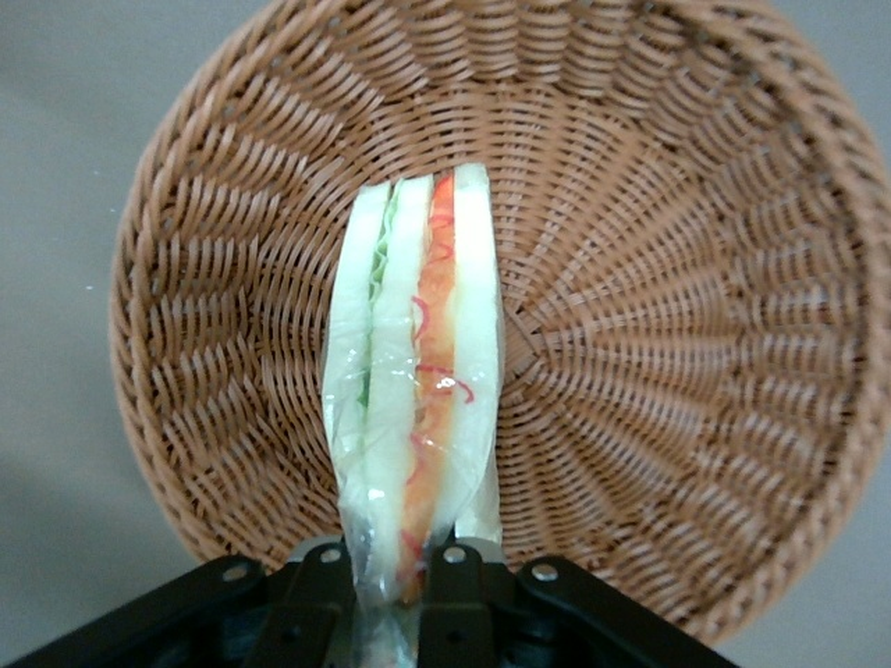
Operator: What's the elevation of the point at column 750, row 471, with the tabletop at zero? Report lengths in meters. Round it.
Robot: About 0.03 metres
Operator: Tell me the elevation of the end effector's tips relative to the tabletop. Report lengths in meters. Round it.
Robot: About 0.10 metres
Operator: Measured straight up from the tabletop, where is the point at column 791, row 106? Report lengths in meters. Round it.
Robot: About 0.06 metres
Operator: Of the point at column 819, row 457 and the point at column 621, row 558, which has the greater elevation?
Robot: The point at column 819, row 457
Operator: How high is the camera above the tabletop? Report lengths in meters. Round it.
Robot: About 0.25 metres
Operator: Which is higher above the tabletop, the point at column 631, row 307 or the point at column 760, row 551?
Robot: The point at column 760, row 551
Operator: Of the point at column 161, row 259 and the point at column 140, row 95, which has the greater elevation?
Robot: The point at column 161, row 259
